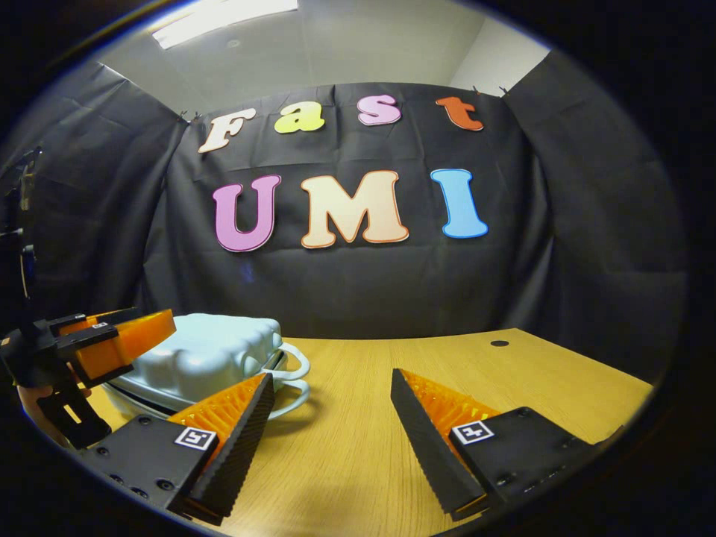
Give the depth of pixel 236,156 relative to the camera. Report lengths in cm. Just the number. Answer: 92.2
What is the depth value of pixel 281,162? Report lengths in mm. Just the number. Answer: 910
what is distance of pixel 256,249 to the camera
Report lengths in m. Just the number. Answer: 0.836
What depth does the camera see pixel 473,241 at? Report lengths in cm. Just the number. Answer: 79.0
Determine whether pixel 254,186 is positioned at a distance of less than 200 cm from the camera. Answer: yes
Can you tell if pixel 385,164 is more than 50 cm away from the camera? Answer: yes
